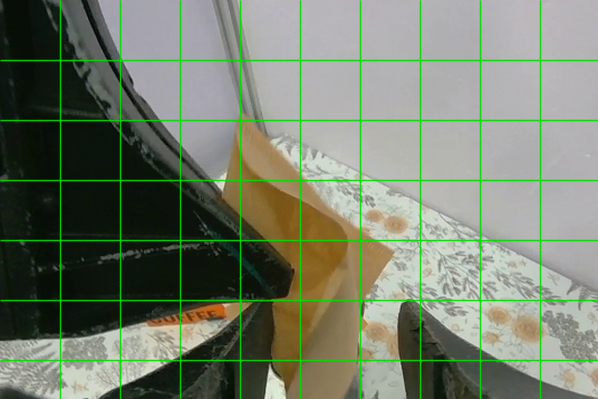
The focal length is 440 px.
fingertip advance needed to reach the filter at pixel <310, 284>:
1 cm
